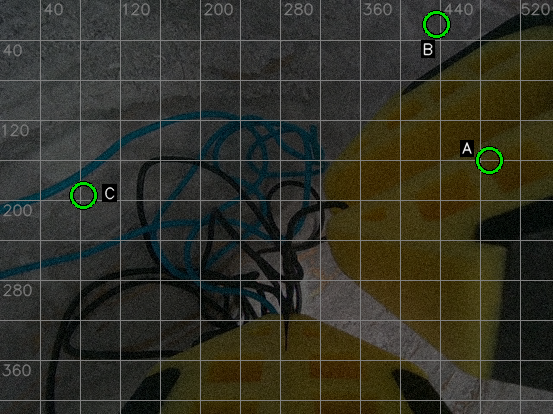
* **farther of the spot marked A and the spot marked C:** The spot marked C.
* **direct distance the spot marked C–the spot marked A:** 11 centimeters.
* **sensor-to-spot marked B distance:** 19 centimeters.
